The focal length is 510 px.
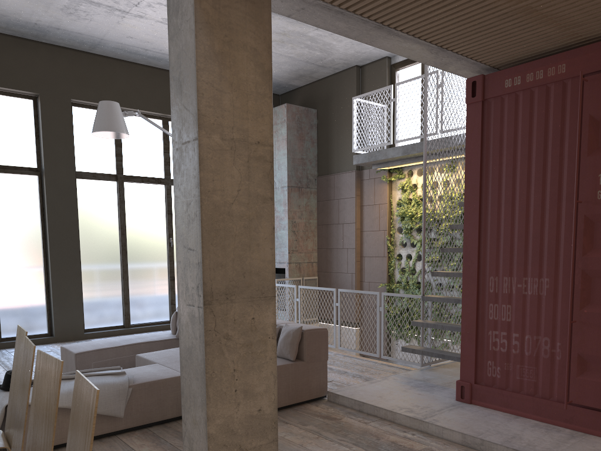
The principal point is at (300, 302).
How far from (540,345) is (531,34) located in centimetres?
251

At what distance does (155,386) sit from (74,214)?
5.70 metres

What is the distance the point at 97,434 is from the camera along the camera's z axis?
4.45 meters

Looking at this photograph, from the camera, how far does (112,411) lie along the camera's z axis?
4449mm

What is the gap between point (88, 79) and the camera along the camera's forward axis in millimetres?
9164

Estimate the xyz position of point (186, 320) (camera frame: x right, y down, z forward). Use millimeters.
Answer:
(-706, 107, 3183)

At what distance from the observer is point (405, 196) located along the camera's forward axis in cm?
949

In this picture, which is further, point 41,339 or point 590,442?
point 41,339

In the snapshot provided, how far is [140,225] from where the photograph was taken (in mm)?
10175

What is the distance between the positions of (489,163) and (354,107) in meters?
4.84

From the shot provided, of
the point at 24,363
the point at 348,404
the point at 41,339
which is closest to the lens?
the point at 24,363

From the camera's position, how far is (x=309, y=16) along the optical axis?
3.60m

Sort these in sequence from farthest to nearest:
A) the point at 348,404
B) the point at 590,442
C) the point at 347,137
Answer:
the point at 347,137 > the point at 348,404 > the point at 590,442

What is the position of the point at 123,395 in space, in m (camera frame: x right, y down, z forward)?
(-1.56, 0.82, 4.55)

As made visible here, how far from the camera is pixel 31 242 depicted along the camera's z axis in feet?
29.5

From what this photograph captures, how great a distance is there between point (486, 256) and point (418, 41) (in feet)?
6.49

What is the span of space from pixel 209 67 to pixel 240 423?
2111 millimetres

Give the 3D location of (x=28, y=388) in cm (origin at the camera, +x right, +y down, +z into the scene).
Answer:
(-133, 42, 252)

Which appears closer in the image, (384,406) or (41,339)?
(384,406)

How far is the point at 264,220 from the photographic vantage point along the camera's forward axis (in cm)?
322

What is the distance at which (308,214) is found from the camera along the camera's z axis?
35.9ft

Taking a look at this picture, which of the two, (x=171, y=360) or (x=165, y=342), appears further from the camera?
(x=165, y=342)

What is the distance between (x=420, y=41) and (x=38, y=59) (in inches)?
288
